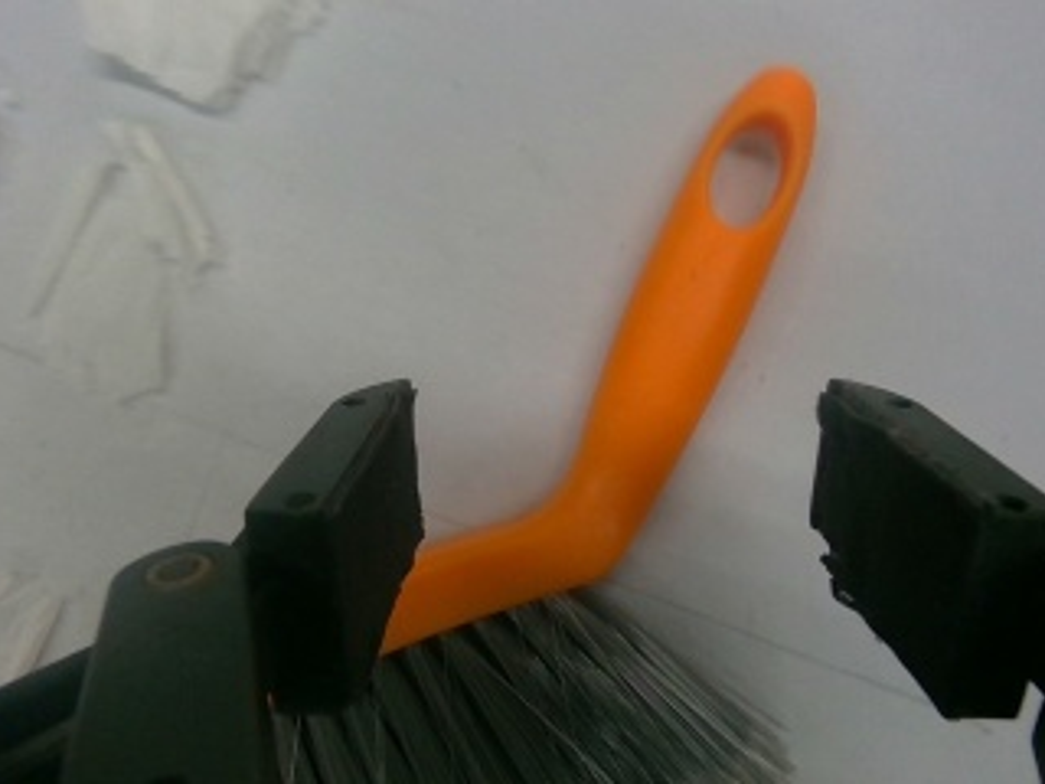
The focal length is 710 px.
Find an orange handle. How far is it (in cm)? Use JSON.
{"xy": [543, 553], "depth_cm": 14.7}
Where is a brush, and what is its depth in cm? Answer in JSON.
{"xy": [527, 690], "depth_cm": 15.5}
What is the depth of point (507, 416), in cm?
16.3
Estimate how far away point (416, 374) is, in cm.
16.5
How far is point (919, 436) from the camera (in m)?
0.082
